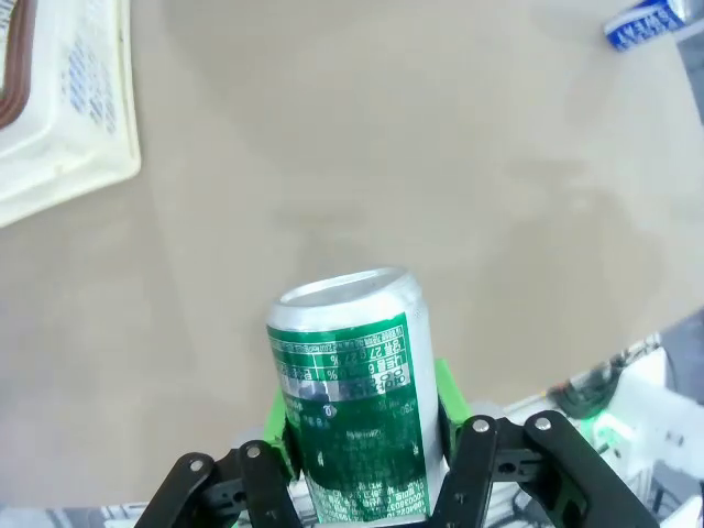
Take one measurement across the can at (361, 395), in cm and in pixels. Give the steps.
True size ≈ 4.6 cm
Edges: (286, 405), (436, 387)
Size in the image = √((436 − 286)² + (405 − 387)²) = 151 px
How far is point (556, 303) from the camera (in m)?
0.46
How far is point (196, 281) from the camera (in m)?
0.35
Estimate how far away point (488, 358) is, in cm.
43.1
